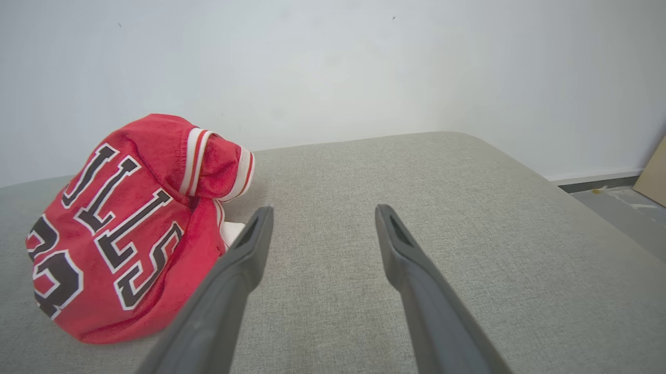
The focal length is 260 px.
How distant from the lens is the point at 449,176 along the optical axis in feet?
1.145

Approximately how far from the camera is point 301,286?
22.1cm

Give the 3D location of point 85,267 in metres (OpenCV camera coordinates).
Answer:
(-0.177, 0.044, 0.173)

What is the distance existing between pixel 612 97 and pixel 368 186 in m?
0.850

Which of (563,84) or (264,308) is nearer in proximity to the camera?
(264,308)

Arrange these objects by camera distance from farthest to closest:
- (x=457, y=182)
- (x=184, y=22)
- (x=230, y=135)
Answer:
1. (x=230, y=135)
2. (x=184, y=22)
3. (x=457, y=182)

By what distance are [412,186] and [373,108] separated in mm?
375

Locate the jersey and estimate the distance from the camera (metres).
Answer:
(130, 228), 0.186 metres

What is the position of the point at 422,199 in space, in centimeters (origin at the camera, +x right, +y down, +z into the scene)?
(10.6, -0.9, 30.7)

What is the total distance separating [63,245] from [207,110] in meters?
0.505

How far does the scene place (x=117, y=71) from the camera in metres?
0.538

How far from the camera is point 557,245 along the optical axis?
0.794ft

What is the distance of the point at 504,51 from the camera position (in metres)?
0.590

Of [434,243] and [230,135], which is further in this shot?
[230,135]

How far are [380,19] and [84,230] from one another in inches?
24.25

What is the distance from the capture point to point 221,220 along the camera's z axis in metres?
0.254

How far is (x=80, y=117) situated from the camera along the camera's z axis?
0.577 meters

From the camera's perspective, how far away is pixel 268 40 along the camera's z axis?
537 mm
